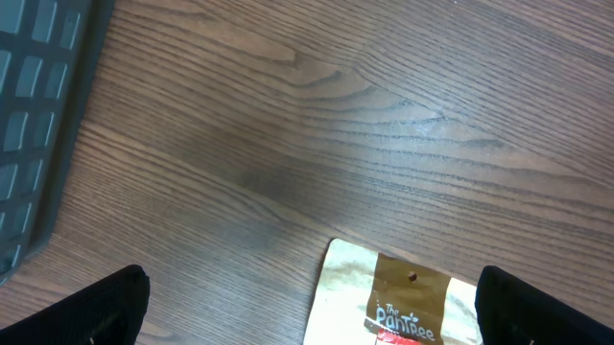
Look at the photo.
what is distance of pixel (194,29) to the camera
25.7 cm

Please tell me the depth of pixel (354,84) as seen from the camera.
25.7 cm

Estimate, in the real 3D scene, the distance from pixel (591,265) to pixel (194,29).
39.6 cm

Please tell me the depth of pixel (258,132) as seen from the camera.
26.6 cm

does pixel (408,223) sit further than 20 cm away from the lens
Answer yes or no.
yes

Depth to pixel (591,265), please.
26.9 cm

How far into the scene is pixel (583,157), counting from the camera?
25.6 cm

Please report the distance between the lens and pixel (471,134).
25.8 cm

